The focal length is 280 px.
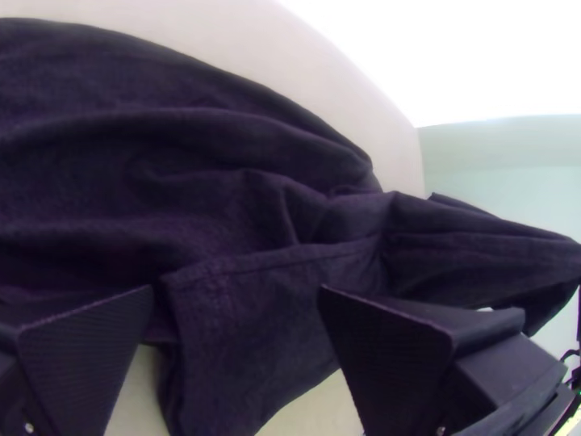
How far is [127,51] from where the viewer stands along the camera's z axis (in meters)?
0.123

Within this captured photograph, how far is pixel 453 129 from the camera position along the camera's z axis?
3.077 ft

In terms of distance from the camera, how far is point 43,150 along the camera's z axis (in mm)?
89

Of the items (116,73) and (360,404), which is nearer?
(360,404)

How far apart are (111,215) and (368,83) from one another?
43.0cm

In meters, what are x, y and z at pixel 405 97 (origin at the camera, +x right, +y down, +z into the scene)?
(0.361, -0.355, 0.734)

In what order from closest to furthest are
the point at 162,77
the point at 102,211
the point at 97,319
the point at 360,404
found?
1. the point at 97,319
2. the point at 360,404
3. the point at 102,211
4. the point at 162,77

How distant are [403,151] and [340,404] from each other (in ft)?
1.508

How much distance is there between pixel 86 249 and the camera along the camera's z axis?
0.095 m

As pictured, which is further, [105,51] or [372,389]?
[105,51]

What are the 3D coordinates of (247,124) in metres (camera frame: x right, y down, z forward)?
(-0.025, -0.057, 0.163)

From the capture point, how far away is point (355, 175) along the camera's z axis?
25.0 centimetres

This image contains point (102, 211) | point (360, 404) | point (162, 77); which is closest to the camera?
point (360, 404)

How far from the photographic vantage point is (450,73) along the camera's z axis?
0.562 metres

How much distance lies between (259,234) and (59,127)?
0.422 ft

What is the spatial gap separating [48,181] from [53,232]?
27 mm

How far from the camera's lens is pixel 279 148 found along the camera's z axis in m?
0.186

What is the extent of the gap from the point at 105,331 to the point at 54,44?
0.497 feet

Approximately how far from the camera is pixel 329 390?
29.3 cm

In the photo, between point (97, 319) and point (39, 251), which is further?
point (39, 251)

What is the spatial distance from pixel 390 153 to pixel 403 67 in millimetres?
303

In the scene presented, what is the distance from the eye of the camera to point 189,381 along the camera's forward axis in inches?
4.81

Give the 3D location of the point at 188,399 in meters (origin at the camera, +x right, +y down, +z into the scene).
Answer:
(-0.052, 0.101, 0.123)
